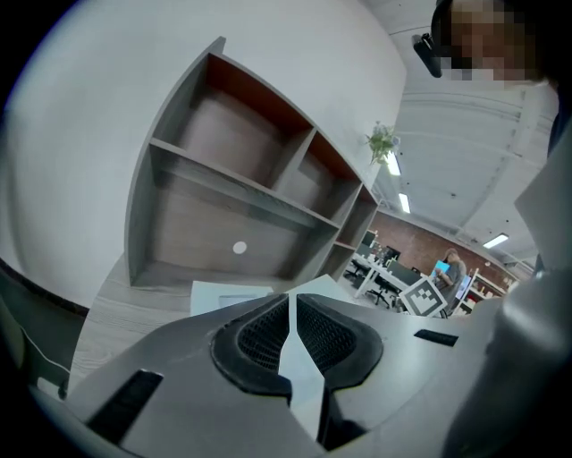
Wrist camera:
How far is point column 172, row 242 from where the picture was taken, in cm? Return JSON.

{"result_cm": 34.0}

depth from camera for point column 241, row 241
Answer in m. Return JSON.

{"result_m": 0.471}

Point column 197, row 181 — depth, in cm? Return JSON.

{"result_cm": 31.9}

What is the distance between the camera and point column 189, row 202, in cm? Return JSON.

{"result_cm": 33.2}

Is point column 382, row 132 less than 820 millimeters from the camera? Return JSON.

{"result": true}

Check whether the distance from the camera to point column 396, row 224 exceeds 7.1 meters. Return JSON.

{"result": false}

